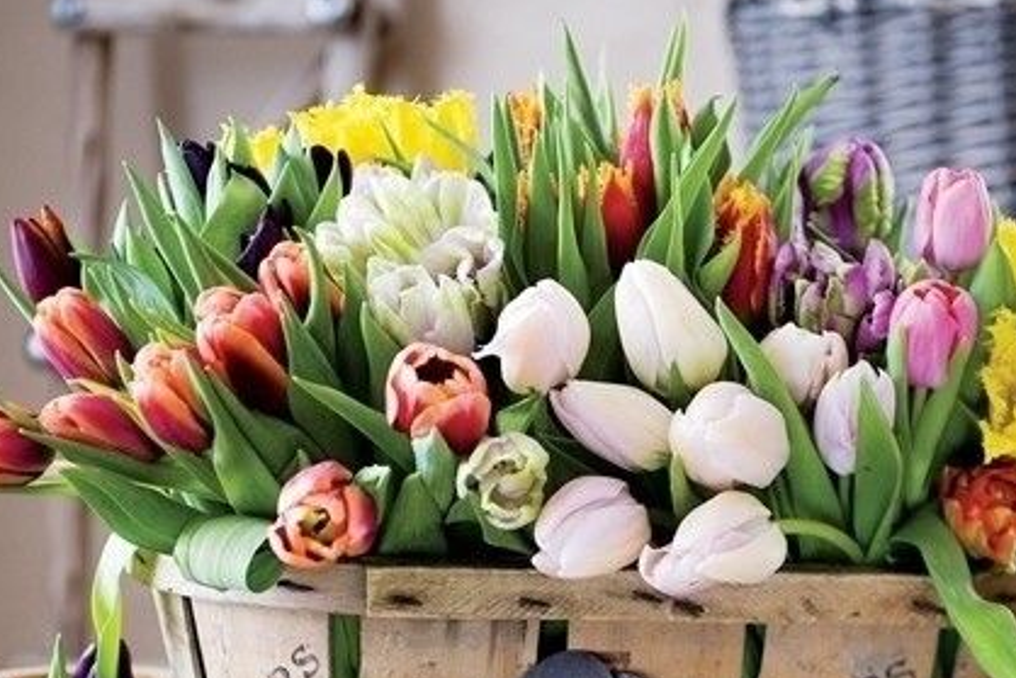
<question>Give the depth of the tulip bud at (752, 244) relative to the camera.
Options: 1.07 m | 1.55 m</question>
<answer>1.55 m</answer>
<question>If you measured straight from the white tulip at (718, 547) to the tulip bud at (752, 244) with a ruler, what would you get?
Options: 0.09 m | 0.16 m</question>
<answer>0.16 m</answer>
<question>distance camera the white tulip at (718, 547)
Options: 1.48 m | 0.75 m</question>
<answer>1.48 m</answer>
